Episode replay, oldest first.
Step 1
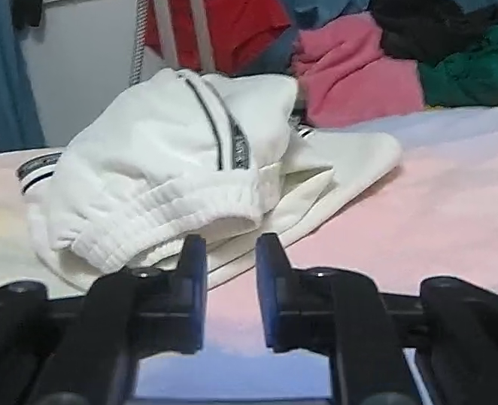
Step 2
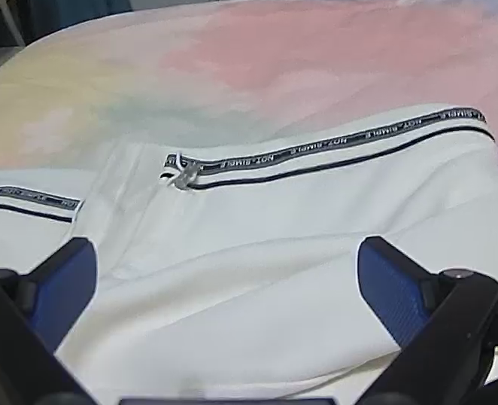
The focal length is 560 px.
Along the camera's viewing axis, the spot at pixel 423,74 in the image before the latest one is 1.30 metres out.
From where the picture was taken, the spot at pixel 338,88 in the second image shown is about 0.56 metres away.
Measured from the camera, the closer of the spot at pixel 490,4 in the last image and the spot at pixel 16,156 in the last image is the spot at pixel 16,156 in the last image.
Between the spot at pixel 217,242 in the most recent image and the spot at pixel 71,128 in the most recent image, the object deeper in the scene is the spot at pixel 71,128 in the most recent image.
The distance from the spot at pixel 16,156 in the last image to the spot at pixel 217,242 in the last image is 0.28 metres.
